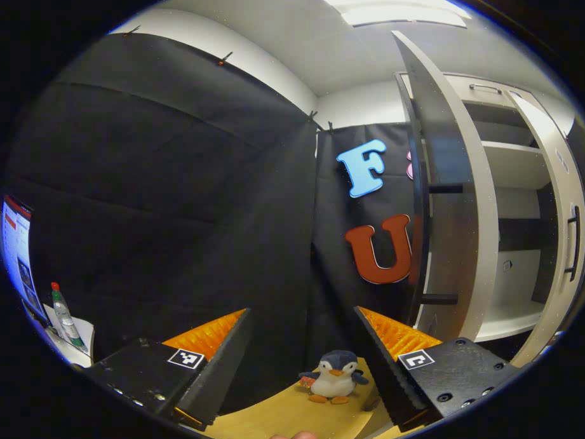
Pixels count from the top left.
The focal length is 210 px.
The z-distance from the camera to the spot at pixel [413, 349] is 71 mm.
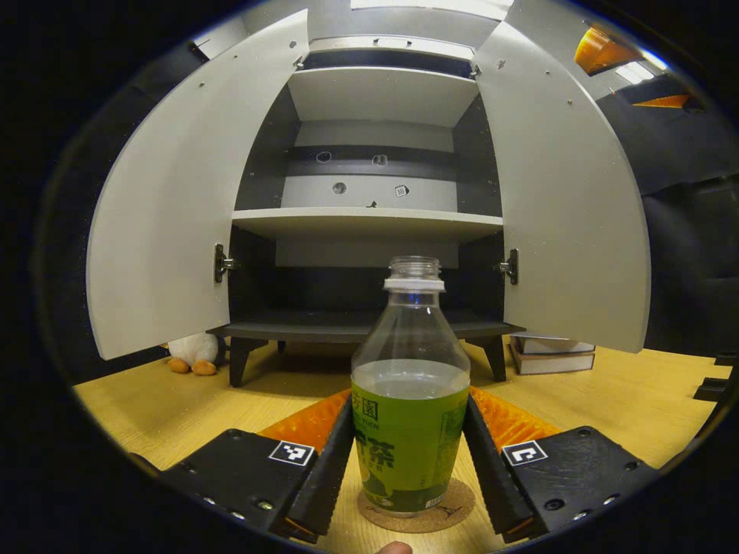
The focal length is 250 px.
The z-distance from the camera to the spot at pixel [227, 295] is 324 mm.
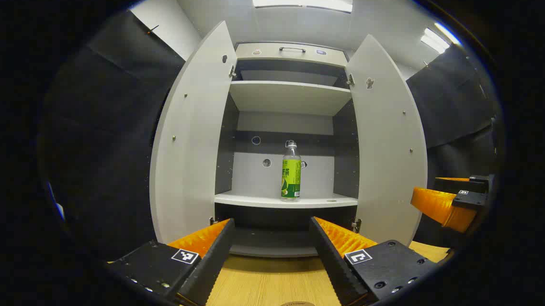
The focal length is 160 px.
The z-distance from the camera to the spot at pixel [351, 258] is 61 mm.
